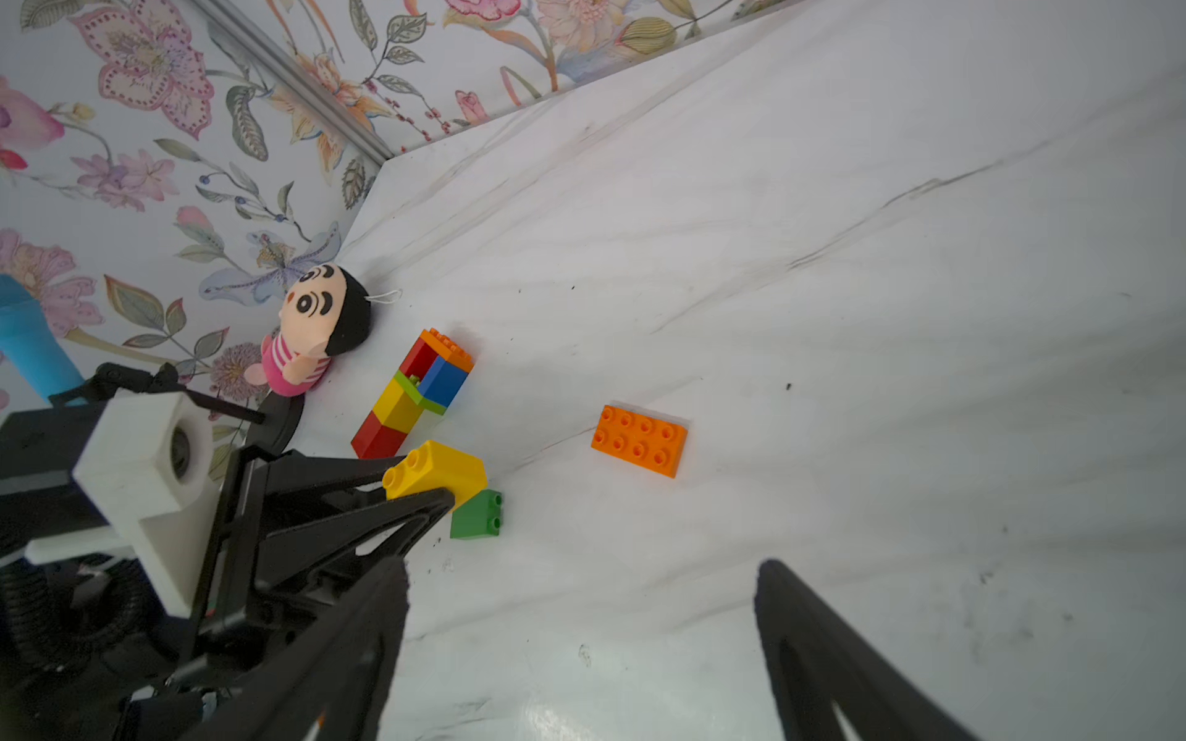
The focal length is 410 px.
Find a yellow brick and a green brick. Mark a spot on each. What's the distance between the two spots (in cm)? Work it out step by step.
Yellow brick: at (434, 467), depth ≈ 19.2 cm
Green brick: at (426, 405), depth ≈ 40.1 cm
Offset in the image plane ≈ 8.1 cm
Depth offset = 40.1 - 19.2 = 20.9 cm
Straight-line distance = √(offset in the image plane² + depth offset²) = √(8.1² + 20.9²) = 22.4 cm
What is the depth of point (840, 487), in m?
0.225
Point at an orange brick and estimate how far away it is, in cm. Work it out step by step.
Position in the image: (632, 436)
Edges: (598, 424), (681, 453)
Size in pixels = √((681 - 598)² + (453 - 424)²) = 88 px
Physical size ≈ 6.5 cm
Distance = focal length · physical size / size in pixels = 410 · 6.5 / 88 = 30.3 cm
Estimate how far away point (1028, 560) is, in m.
0.180
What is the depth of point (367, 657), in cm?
8.2
